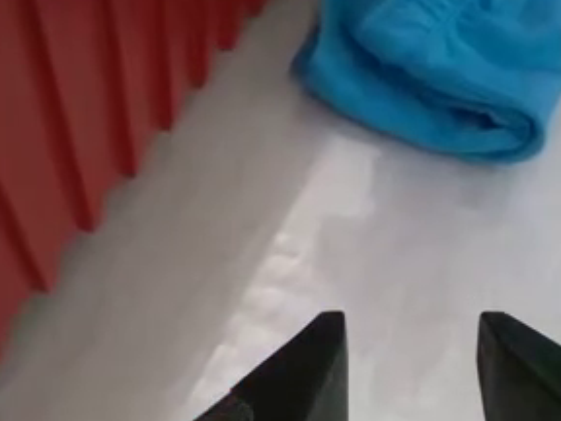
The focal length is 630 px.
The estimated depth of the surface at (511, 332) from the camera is 0.092 metres.
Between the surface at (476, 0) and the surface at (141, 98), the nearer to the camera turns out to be the surface at (141, 98).
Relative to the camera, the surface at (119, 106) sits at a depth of 0.257 metres.
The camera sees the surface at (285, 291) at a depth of 0.301 metres.
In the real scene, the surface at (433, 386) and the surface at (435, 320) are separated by 0.034 metres, point to point.
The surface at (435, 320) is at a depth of 0.301 metres.
